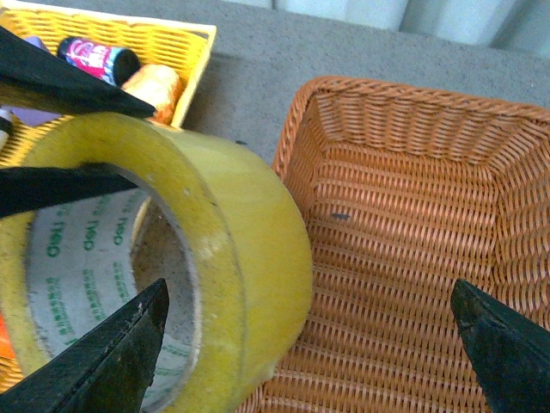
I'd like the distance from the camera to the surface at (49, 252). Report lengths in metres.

0.134 metres

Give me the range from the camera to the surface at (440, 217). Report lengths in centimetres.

31.4 centimetres

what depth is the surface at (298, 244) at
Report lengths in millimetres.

118 millimetres

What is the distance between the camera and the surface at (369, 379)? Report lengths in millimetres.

267 millimetres

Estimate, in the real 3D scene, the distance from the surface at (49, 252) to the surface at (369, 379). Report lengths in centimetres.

23.9 centimetres

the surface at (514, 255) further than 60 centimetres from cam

No

